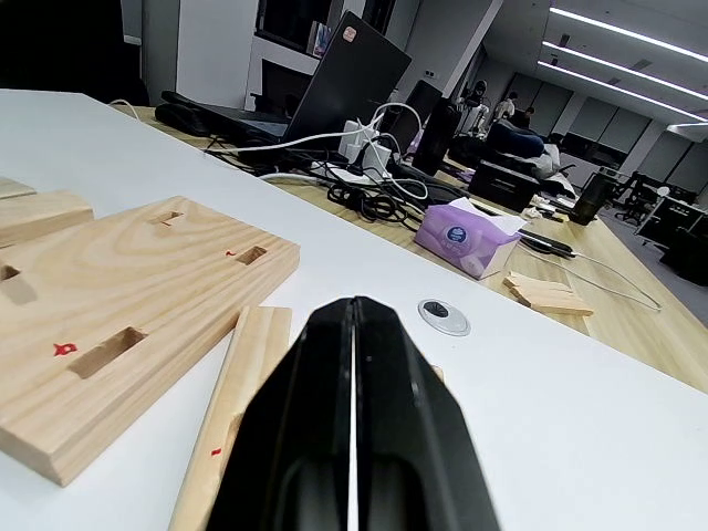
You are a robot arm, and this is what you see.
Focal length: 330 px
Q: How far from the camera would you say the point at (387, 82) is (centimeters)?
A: 79.1 centimeters
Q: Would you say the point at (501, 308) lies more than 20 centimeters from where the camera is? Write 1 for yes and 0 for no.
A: 1
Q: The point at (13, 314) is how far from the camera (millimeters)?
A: 171 millimeters
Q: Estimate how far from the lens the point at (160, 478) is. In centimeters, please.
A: 15.4 centimeters
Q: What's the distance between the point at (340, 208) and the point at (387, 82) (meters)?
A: 0.429 meters
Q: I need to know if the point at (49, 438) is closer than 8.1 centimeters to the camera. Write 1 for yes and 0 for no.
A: 0
